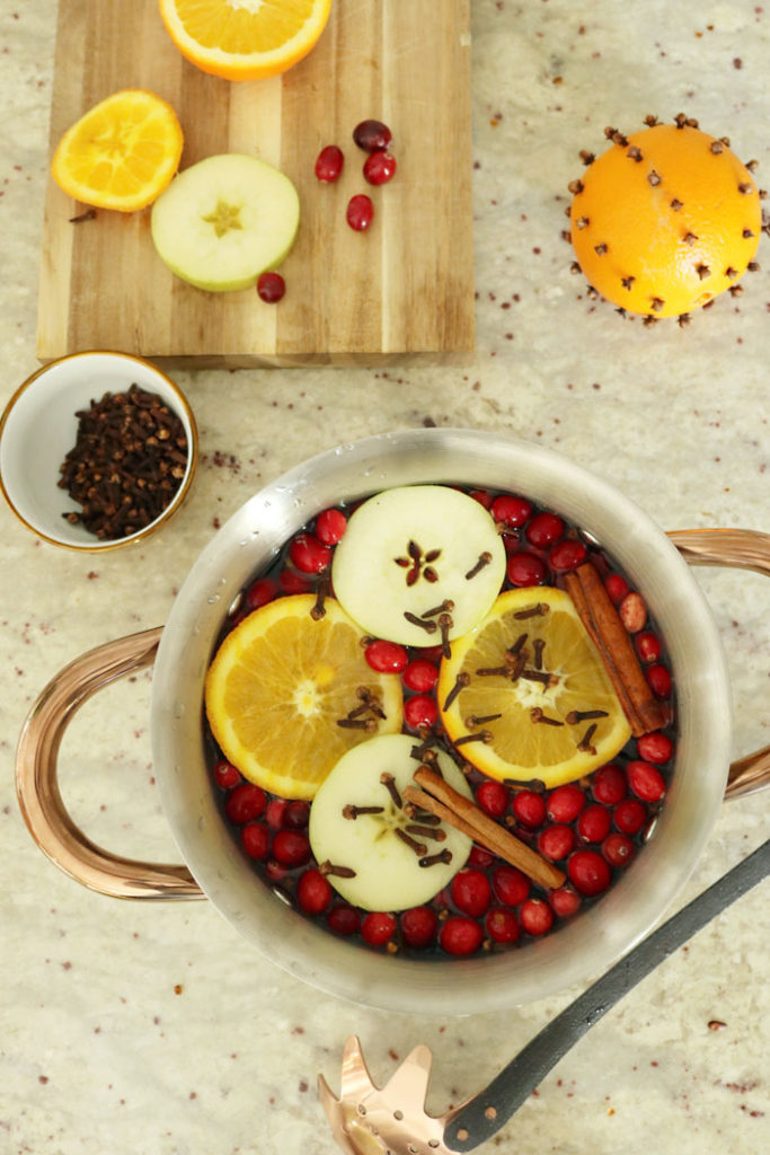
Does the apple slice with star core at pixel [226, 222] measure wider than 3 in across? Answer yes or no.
no
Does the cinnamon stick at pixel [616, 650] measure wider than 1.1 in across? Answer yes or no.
no
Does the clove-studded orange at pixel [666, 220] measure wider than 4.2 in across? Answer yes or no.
no
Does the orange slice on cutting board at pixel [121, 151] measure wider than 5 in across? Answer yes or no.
no
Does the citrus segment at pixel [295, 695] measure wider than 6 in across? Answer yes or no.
no
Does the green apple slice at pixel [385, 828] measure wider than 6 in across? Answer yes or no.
no
